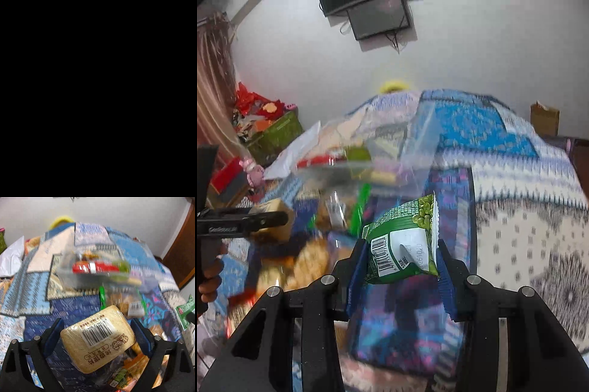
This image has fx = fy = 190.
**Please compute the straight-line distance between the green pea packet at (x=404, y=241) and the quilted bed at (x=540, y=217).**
About 0.186 meters

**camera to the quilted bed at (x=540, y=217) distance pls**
About 0.174 meters

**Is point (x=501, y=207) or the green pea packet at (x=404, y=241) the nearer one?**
The green pea packet at (x=404, y=241)

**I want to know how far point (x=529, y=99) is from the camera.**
About 0.971 meters

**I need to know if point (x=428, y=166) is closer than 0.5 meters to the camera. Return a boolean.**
True

